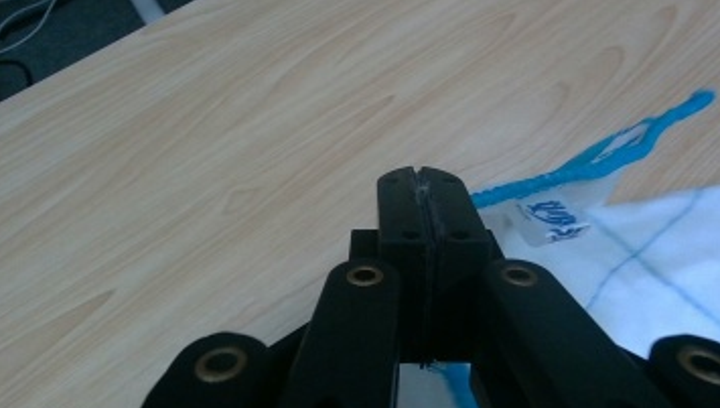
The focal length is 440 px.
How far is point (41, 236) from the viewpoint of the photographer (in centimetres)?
24.4

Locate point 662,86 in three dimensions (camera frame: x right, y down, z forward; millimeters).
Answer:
(159, -62, 223)

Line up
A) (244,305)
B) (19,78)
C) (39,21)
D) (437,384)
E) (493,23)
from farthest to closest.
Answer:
1. (39,21)
2. (19,78)
3. (493,23)
4. (244,305)
5. (437,384)

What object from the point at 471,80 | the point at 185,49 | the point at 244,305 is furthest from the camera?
the point at 185,49

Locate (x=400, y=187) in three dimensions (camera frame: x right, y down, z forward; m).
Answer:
(0.009, -0.004, 0.102)

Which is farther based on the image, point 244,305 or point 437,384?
point 244,305

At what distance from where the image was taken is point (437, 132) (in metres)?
0.233

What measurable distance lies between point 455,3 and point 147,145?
216mm

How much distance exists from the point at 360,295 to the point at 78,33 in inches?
69.50

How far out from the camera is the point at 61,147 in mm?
278

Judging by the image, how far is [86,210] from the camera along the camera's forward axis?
0.248m

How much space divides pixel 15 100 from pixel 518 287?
370mm

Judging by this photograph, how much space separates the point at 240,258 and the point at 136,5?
5.060 ft

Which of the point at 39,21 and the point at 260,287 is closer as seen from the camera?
the point at 260,287

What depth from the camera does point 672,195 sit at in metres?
0.192

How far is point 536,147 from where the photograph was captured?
21.8cm

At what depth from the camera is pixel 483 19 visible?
27.3cm

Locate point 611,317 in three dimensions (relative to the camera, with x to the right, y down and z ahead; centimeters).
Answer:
(10.0, 4.5, 17.1)

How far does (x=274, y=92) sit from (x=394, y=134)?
0.085 meters

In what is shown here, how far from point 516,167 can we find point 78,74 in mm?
305

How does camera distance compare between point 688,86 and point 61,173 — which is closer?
point 688,86

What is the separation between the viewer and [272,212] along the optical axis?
22.5cm

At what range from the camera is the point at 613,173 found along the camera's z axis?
7.98 inches
